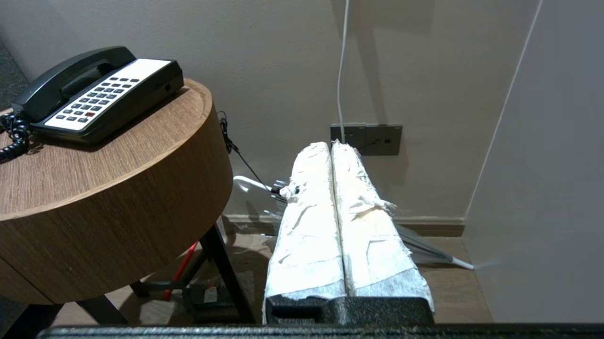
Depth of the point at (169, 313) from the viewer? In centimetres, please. approx. 84.1 cm
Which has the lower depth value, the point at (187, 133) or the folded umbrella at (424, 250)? the point at (187, 133)
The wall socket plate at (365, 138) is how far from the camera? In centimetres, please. approx. 75.2 cm
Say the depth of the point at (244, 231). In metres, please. approx. 1.051 m
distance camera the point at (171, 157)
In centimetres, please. approx. 37.5 cm
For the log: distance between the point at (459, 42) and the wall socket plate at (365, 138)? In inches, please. approx. 11.1 in
